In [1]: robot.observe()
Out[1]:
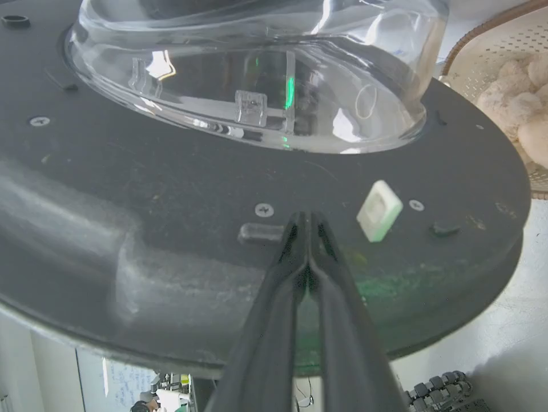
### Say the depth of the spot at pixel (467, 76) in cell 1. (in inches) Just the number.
16.8

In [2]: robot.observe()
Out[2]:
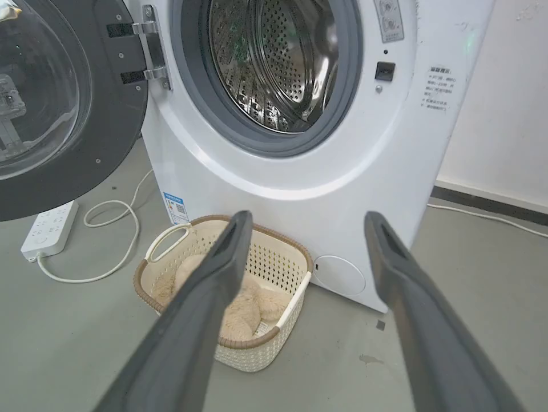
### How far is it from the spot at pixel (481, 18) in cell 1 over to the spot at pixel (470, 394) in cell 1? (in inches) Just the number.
26.7

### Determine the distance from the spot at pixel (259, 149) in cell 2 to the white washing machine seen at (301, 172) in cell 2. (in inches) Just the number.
3.6

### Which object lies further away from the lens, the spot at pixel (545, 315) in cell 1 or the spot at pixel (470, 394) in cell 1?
spot at pixel (470, 394) in cell 1

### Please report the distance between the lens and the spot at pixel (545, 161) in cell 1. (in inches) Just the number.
13.7

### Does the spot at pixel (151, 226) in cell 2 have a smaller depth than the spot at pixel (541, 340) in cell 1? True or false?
false

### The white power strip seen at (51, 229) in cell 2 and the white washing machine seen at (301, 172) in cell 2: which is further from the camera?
white power strip

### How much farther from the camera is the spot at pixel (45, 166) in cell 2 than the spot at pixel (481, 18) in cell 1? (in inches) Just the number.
4.6

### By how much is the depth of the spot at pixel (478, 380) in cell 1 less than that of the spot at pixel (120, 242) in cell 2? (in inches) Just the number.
11.6

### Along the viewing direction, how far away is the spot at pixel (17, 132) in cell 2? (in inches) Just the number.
17.5

